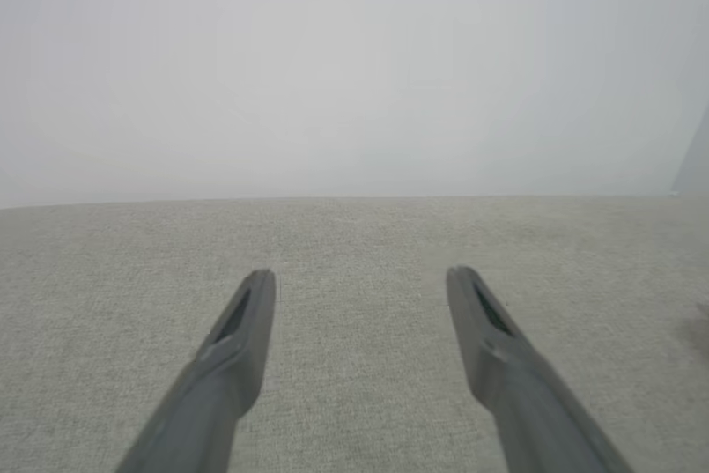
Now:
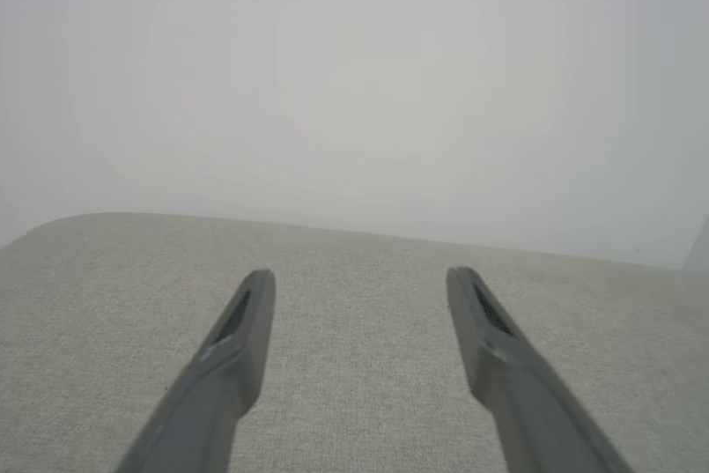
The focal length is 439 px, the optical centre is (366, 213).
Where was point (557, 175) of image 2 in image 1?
[528, 99]
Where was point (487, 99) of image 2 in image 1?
[438, 9]
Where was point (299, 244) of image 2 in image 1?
[207, 229]
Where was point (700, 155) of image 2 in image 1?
[686, 59]
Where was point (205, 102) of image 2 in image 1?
[67, 48]
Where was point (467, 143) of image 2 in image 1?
[419, 69]
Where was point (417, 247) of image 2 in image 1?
[368, 211]
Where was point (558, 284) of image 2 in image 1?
[554, 240]
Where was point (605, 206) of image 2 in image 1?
[583, 130]
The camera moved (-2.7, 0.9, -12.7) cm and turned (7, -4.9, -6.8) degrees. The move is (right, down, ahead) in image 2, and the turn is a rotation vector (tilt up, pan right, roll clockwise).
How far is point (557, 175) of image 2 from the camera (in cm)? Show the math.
In image 1: (528, 99)
Lens distortion: small
With the camera's turn undone = (528, 99) rotated by (-7, 4.9, 6.8) degrees = (578, 174)
Shift in x = 578 − 557 = 21 px
Pixels from centre = 578 − 366 = 212 px
Depth = (focal length × move right − pixels from centre × move ahead) ÷ shift = (439 × (-2.7) − 212 × (-12.7)) ÷ 21 = (-1185.3 − (-2692.4)) ÷ 21 = 1507.1 ÷ 21 = 71.8 cm
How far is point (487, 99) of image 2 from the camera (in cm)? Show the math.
In image 1: (438, 9)
Lens distortion: small
With the camera's turn undone = (438, 9) rotated by (-7, 4.9, 6.8) degrees = (493, 79)
Shift in y = 79 − 99 = -20 px
Pixels from centre = 79 − 213 = -134 px
Depth = (focal length × move down − pixels from centre × move ahead) ÷ shift = (439 × 0.9 − (-134) × (-12.7)) ÷ (-20) = (395.1 − 1701.8) ÷ (-20) = -1306.7 ÷ (-20) = 65.3 cm
